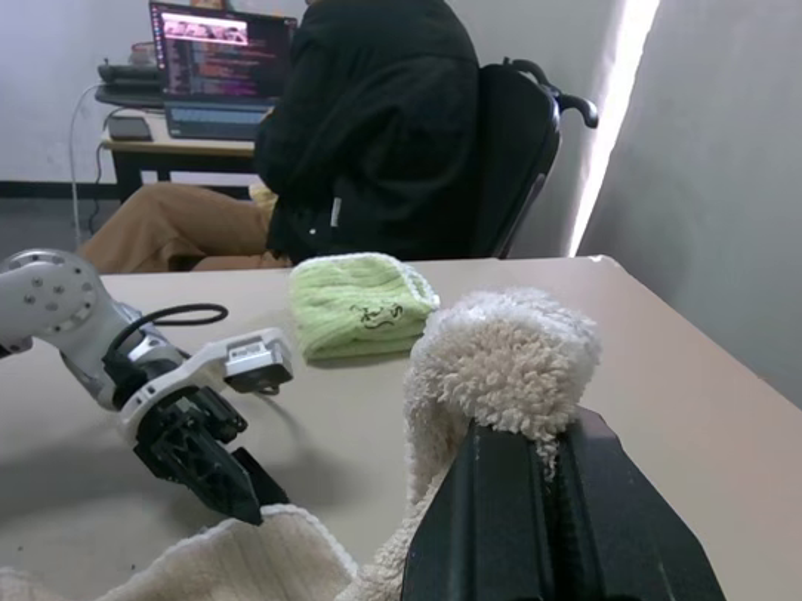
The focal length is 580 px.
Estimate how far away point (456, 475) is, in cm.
7.3
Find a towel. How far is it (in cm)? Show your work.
Position in the image: (360, 304)
Opposite edges: (293, 312), (437, 296)
Apparent span = sqrt((437 - 293)^2 + (312 - 296)^2) = 145 px
True span ≈ 15.4 cm
Distance = focal length * true span / apparent span = 580 * 15.4 / 145 = 61.6 cm
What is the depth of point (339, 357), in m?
0.564
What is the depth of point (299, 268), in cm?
59.7
